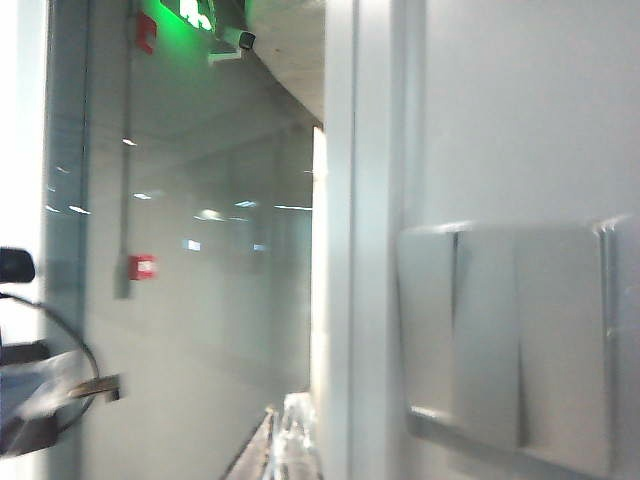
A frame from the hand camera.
Query: How far back from the lens is the point at <253, 422> in cm? Just the number.
Result: 273.4
Query: How far back from the lens is the point at <55, 380> in cm? Just the number.
Result: 22.5
Query: How far back from the lens is the point at <116, 386> in cm? Just the number.
Result: 33.2
Query: How far back from the lens is the point at <15, 367> in cm? Just the number.
Result: 23.0
Query: How far back from the lens is the point at <243, 462> in cm? Just the number.
Result: 7.9
Query: How far back from the lens is the point at <136, 379> in cm? Just the number.
Result: 174.4
Query: Checking: how far is the point at <11, 353> from my camera right now in cm? Just the number.
Result: 25.6
